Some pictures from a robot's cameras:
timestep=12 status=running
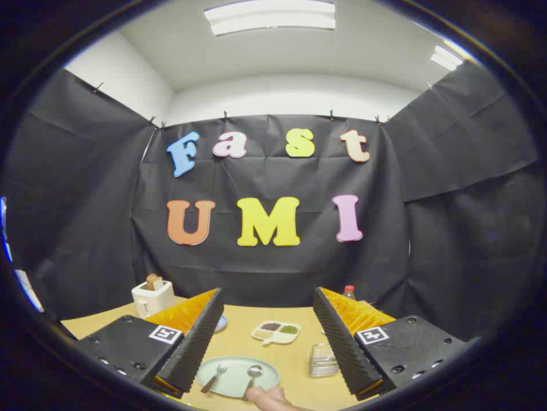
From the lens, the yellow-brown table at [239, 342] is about 0.43 metres away.
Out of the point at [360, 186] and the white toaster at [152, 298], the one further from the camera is the point at [360, 186].
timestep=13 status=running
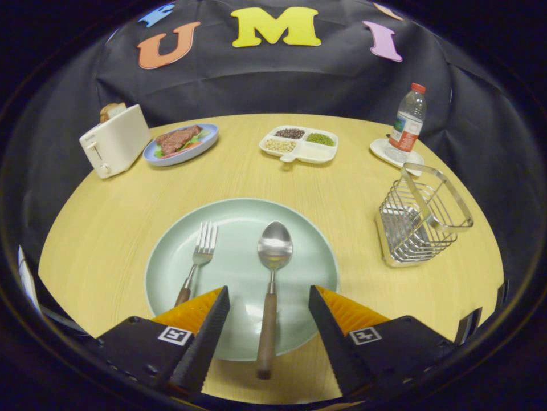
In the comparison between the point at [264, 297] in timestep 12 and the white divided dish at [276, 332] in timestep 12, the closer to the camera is the white divided dish at [276, 332] in timestep 12.
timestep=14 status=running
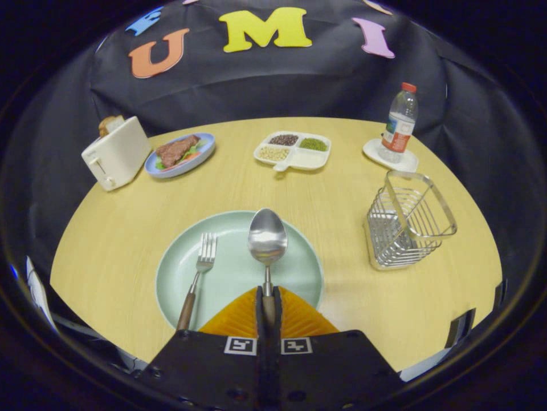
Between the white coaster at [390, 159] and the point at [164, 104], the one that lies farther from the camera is the point at [164, 104].
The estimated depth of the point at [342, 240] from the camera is 0.24 metres.
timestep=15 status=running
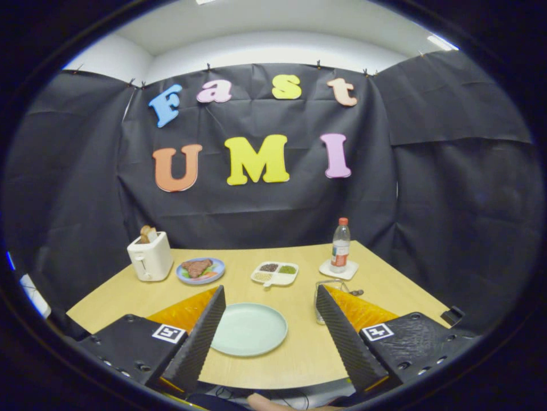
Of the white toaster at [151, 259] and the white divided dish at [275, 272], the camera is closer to the white toaster.
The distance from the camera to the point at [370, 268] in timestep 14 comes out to 0.21 metres.
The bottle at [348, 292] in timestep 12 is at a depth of 0.50 metres.
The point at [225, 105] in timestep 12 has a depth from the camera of 1.44 metres.
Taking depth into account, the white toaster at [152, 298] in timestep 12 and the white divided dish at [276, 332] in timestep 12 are 0.45 metres apart.
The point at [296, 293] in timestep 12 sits 0.90 metres from the camera.
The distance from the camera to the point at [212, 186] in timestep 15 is 0.98 metres.
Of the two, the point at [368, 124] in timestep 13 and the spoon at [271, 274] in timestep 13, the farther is the point at [368, 124] in timestep 13.
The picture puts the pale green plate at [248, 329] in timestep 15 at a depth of 0.34 metres.
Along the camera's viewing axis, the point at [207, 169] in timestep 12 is 1.08 metres out.
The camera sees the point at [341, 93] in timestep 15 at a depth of 0.95 metres.
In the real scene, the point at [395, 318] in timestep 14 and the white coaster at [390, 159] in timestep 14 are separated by 0.38 metres, point to point.
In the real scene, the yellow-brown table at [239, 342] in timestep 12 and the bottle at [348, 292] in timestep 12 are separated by 0.42 metres, point to point.
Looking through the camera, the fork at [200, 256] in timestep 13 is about 0.19 metres away.
